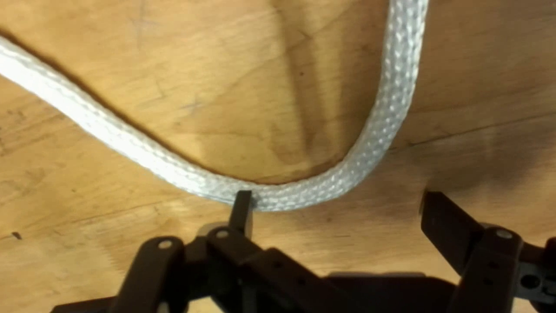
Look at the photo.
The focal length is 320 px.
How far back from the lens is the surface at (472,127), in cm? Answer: ~13.9 cm.
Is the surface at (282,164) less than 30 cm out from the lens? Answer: Yep.
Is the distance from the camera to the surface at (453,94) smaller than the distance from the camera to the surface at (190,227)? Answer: Yep.
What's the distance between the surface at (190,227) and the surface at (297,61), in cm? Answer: ~11.4 cm.
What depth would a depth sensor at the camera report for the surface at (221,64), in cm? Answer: ~13.2 cm.
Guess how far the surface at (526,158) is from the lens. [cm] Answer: ~14.5 cm.
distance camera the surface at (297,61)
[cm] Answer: ~12.9 cm.
